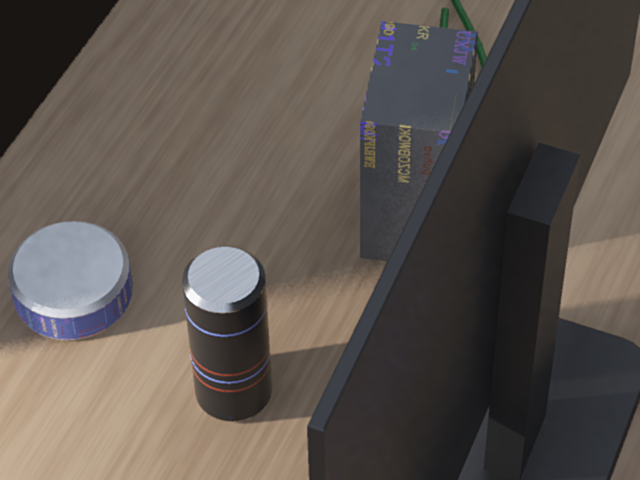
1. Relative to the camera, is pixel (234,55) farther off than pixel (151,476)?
Yes.
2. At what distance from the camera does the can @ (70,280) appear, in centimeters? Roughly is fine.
139 centimeters.
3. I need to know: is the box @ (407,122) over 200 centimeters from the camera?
No.
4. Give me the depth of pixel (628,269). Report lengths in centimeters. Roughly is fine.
143 centimeters.
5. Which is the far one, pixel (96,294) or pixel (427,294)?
Pixel (96,294).
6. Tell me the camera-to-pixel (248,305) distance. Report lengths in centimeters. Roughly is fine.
125 centimeters.
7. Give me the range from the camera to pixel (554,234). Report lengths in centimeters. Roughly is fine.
112 centimeters.
